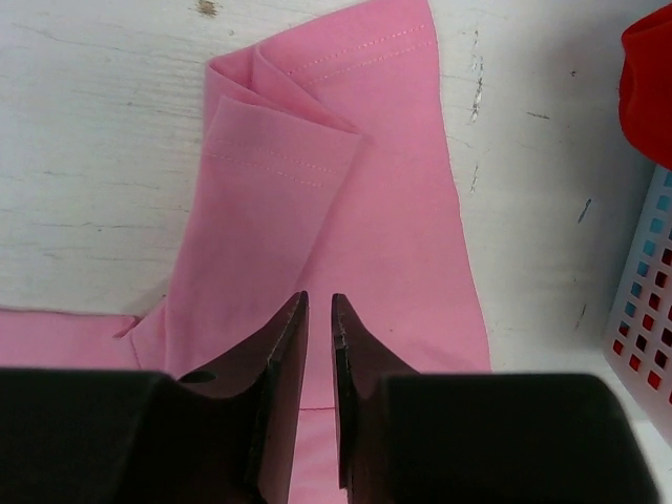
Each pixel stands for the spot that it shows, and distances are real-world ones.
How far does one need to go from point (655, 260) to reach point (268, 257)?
174 millimetres

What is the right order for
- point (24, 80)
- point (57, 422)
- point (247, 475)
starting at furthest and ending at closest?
point (24, 80) > point (247, 475) > point (57, 422)

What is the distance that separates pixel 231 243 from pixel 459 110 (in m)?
0.112

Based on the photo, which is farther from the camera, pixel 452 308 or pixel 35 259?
pixel 452 308

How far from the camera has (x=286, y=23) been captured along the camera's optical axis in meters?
0.153

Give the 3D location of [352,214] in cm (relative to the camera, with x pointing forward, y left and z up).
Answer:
(18.0, -0.7, 1.9)

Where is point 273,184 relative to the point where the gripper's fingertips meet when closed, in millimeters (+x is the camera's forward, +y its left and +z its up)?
(18, 19, 47)

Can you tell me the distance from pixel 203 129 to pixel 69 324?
0.329 ft

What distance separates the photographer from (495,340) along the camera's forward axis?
0.708 ft

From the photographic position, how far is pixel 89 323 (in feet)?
0.571

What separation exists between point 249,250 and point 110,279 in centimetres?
5.9

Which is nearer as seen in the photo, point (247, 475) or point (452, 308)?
point (247, 475)

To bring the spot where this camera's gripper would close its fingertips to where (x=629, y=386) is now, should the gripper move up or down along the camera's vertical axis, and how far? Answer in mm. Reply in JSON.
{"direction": "down", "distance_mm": 45}

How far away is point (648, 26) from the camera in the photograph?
0.403ft

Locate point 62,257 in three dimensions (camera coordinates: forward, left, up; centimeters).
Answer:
(16.4, 11.0, 0.0)

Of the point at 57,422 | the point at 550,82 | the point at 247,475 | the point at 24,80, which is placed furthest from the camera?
the point at 550,82

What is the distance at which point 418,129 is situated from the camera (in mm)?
174

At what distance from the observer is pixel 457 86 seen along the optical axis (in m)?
0.171

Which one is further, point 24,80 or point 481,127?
point 481,127

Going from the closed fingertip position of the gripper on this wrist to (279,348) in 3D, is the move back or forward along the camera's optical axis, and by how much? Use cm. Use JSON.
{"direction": "back", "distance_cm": 5.4}

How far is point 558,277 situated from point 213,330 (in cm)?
17.2

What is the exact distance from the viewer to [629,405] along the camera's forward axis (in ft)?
0.817

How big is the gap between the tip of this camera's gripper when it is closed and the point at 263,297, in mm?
42

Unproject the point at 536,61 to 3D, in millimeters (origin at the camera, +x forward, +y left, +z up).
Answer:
(174, -85, 84)

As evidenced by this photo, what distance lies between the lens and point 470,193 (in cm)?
18.8

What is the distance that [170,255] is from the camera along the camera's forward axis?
0.171m

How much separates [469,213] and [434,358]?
0.075 metres
